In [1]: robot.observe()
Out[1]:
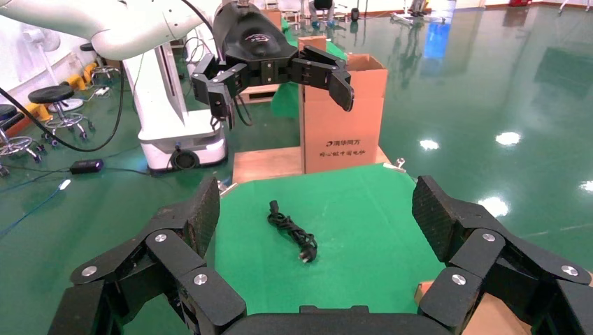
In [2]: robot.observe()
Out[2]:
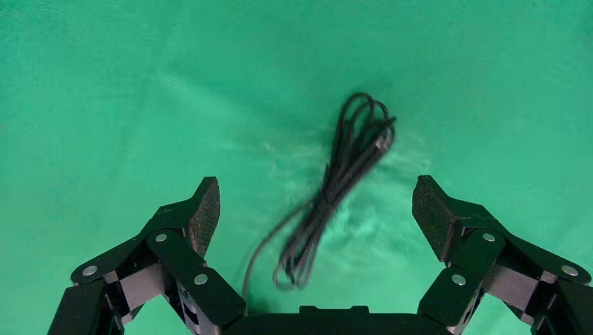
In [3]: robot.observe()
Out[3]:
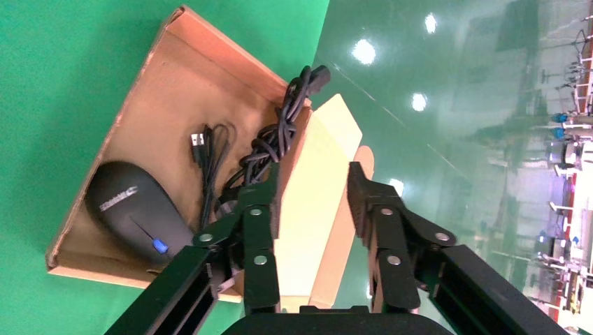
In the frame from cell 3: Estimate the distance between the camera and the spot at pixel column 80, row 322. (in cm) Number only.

26

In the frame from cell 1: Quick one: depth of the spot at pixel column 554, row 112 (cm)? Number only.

279

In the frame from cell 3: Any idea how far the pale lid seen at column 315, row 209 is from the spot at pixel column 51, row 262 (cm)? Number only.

28

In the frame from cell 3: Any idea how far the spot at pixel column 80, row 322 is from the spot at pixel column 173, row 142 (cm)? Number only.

18

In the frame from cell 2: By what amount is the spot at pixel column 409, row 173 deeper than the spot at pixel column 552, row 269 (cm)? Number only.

14

